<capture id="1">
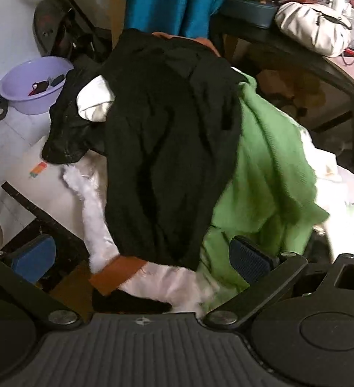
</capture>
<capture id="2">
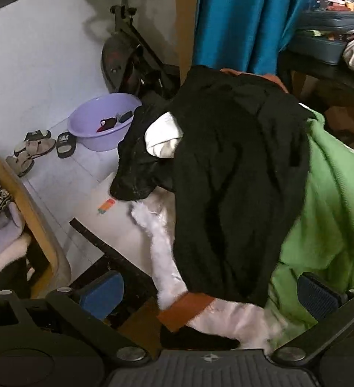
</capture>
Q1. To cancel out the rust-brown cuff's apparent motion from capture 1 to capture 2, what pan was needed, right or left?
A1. right

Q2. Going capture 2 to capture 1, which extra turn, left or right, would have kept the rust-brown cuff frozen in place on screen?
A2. left

